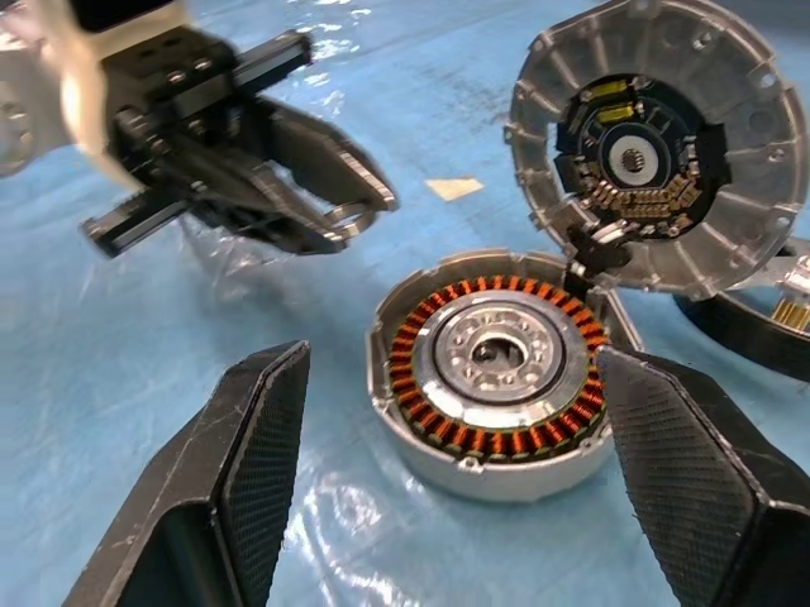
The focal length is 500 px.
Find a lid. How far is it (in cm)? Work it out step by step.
Position in the image: (679, 154)
Endpoints: (527, 202), (795, 95)
Size in pixels = √((795 - 527)² + (202 - 95)²) = 289 px
Real size ≈ 8.4 cm
Distance from the camera = focal length × real size / size in pixels = 500 × 8.4 / 289 = 14.5 cm
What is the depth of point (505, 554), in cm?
14.0
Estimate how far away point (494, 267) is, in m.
0.193
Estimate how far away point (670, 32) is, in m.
0.114
